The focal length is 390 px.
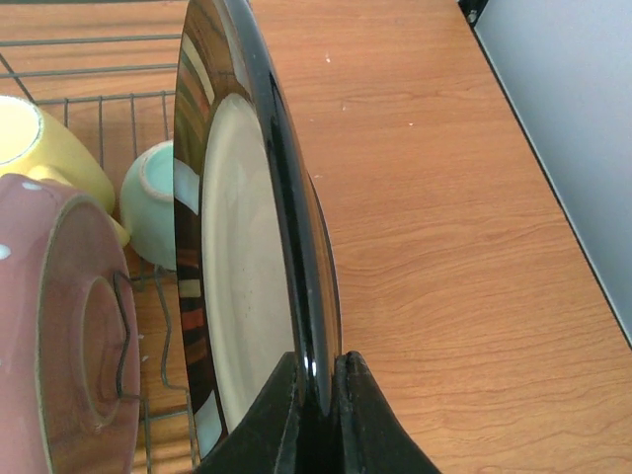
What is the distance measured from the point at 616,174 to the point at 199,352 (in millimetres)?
442

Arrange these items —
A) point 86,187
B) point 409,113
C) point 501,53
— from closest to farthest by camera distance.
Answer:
1. point 86,187
2. point 409,113
3. point 501,53

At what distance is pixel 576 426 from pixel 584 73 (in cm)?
36.5

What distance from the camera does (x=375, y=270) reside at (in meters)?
0.357

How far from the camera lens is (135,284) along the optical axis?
324 mm

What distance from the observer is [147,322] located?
1.029 ft

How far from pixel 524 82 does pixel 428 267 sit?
0.325m

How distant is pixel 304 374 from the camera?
0.239 feet

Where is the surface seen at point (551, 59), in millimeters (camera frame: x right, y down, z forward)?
(288, -214, 466)

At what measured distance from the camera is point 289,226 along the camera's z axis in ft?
0.245

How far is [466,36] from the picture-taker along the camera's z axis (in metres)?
0.518

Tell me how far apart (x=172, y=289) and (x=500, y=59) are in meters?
0.537

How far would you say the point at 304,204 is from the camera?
0.250 ft

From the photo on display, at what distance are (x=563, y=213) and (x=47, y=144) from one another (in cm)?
46.9

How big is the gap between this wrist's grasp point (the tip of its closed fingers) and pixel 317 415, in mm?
24

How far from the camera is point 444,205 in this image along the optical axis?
0.395 m

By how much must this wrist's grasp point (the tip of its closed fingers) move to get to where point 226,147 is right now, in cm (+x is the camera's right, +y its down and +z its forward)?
(-4.3, -7.3, 8.3)

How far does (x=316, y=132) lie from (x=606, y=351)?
34.8 cm

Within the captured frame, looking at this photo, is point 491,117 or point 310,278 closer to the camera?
point 310,278

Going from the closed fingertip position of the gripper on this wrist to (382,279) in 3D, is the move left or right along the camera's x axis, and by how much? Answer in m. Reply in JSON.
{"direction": "right", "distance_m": 0.060}

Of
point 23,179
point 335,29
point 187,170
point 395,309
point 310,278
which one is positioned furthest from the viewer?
point 335,29

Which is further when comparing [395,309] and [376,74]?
[376,74]

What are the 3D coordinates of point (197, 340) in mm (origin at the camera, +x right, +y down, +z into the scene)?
(-73, 65, 237)

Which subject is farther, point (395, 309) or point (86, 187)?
point (395, 309)

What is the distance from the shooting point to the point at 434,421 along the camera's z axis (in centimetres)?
30.7

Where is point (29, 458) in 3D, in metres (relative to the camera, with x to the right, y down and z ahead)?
(-0.093, 0.073, 0.125)

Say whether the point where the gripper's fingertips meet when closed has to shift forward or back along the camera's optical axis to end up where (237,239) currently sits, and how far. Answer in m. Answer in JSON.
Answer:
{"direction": "forward", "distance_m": 0.098}
